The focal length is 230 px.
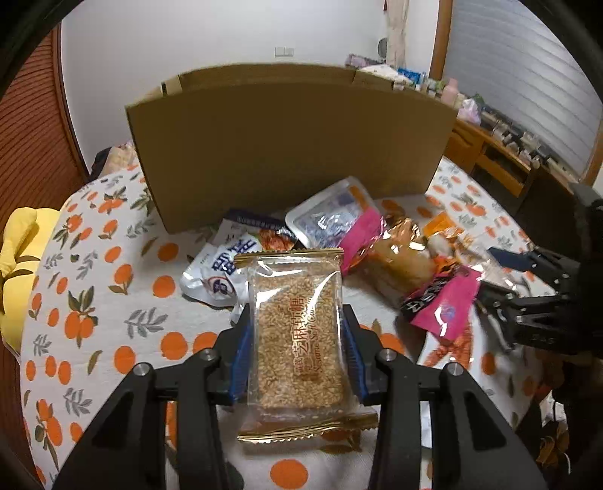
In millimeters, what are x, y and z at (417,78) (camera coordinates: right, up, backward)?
(947, 1385, -1308)

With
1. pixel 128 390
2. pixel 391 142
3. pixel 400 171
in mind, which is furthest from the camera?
pixel 400 171

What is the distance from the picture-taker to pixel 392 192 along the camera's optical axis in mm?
241

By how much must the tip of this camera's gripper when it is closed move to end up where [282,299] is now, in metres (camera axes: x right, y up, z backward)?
(-0.008, 0.010, 0.017)

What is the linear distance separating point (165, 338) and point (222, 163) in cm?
12.9

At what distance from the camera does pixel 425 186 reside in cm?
25.3

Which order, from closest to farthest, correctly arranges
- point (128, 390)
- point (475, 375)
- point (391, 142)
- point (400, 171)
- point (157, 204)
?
1. point (128, 390)
2. point (475, 375)
3. point (157, 204)
4. point (391, 142)
5. point (400, 171)

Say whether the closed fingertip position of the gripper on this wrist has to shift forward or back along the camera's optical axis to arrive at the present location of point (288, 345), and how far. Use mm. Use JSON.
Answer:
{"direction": "back", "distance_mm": 30}

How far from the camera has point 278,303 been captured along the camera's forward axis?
112 millimetres

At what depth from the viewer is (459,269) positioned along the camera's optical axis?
0.469 ft

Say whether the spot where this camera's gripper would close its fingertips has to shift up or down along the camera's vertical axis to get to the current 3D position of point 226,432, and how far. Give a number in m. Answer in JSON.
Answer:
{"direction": "down", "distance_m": 0.067}

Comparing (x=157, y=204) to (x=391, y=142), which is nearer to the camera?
(x=157, y=204)

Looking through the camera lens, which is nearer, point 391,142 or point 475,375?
point 475,375

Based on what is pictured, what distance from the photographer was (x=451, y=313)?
0.122m

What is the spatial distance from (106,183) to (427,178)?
446 millimetres

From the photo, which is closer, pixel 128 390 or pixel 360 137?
pixel 128 390

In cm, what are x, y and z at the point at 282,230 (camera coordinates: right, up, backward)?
(-1.3, 1.5, -17.7)

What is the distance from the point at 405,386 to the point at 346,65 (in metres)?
2.411

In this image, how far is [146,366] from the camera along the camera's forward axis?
2.44 inches

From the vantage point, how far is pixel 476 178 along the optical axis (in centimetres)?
104.2

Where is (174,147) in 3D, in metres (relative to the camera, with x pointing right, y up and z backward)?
(-0.086, 0.070, -0.131)

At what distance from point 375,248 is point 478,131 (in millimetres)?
1341

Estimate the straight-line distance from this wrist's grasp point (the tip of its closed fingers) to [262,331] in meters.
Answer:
0.032

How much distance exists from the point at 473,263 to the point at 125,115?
7.212ft

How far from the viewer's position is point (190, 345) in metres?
0.127

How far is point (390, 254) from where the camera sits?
0.147m

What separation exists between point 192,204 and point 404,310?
0.588 ft
